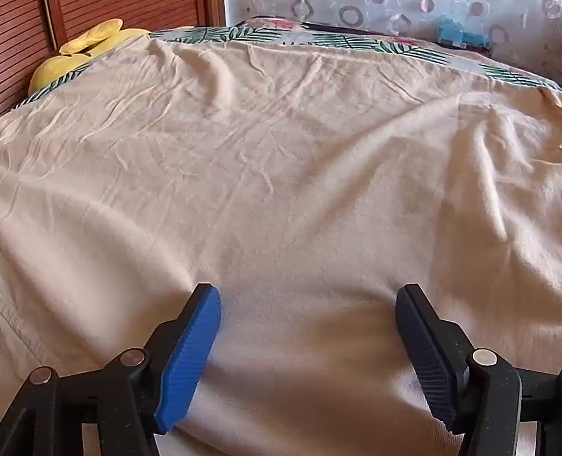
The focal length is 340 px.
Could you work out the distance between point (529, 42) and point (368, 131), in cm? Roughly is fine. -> 205 centimetres
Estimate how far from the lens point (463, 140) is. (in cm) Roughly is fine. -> 19 centimetres
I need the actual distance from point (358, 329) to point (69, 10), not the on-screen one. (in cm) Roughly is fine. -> 107 centimetres
